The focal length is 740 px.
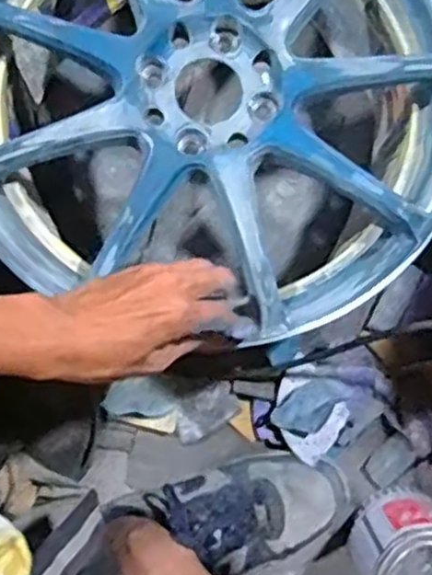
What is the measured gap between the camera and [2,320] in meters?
0.440

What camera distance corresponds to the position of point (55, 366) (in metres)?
0.464

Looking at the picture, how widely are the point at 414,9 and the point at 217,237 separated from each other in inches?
11.73

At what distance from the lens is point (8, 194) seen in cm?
60.7

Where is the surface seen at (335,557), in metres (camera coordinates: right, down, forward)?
(0.117, 0.264, 0.743)

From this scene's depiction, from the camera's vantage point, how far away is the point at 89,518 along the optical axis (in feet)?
1.985

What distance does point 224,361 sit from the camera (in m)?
0.750

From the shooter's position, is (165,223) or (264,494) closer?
(264,494)

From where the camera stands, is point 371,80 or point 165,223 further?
point 165,223

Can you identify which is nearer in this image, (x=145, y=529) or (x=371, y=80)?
(x=371, y=80)

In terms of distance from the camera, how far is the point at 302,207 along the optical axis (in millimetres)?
780

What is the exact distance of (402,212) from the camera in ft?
1.891

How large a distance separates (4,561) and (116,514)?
0.249 meters

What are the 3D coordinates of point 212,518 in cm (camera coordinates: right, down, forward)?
(-0.3, 20.6, 67.9)

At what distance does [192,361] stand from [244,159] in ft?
0.799

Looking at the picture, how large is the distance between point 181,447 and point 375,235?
0.305 m

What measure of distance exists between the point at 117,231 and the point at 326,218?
11.27 inches

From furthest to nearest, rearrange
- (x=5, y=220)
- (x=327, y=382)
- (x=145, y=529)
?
1. (x=327, y=382)
2. (x=145, y=529)
3. (x=5, y=220)

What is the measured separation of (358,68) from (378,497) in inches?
16.39

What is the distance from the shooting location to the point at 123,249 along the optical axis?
1.870ft

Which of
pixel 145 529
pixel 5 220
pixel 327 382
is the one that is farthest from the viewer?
pixel 327 382

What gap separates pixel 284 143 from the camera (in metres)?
0.592

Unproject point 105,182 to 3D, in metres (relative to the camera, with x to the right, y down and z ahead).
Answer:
(-0.117, -0.112, 0.774)
